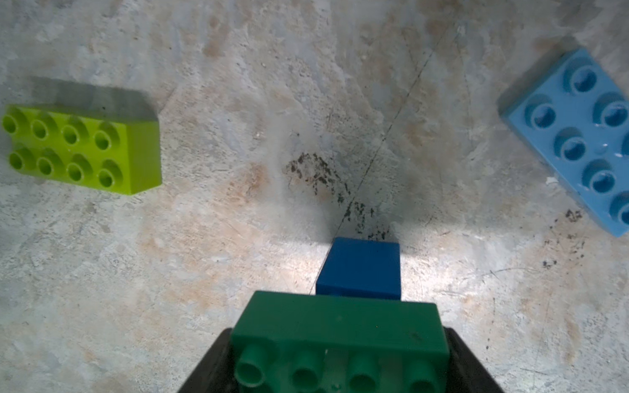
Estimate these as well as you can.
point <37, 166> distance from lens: 5.8 in
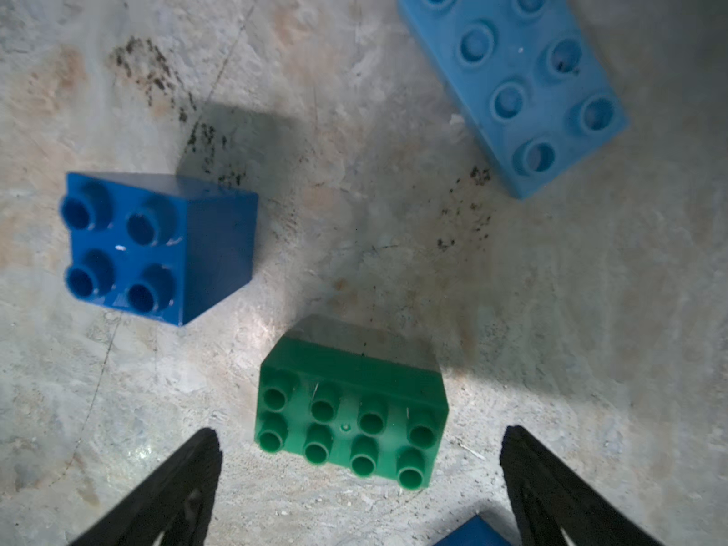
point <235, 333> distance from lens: 4.8 in
